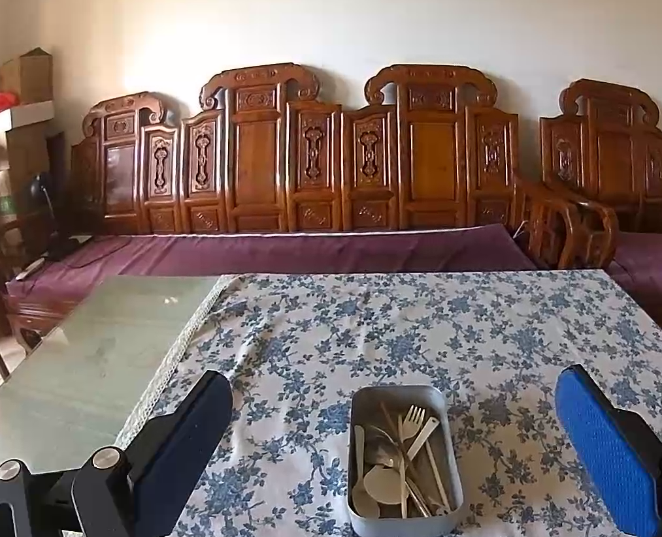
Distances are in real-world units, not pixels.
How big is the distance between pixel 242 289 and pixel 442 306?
45.8 centimetres

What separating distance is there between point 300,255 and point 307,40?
884mm

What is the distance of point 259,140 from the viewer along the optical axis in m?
1.578

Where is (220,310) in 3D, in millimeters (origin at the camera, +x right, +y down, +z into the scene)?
(-237, 90, 835)

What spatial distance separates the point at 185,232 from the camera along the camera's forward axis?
5.579 ft

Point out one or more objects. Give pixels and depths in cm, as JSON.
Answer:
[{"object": "blue floral tablecloth", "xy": [429, 331], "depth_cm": 73.4}, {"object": "round pale spoon", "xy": [383, 485], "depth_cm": 41.5}, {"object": "desk", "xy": [89, 370], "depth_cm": 66.7}, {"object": "pale fork", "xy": [412, 419], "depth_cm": 52.1}]

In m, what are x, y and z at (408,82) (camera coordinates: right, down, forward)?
(0.283, -0.729, 1.432)

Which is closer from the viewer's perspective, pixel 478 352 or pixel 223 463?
pixel 223 463

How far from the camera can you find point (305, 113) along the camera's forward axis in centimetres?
152.8

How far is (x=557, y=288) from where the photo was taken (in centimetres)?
83.2

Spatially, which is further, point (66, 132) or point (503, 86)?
point (66, 132)

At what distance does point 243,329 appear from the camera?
0.784 metres

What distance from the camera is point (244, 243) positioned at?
1.520 meters

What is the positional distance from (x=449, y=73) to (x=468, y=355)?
119.5 centimetres

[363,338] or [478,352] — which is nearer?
[478,352]

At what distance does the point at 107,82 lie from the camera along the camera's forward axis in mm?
1614

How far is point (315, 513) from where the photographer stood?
411 millimetres

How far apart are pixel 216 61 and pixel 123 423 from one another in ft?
4.941
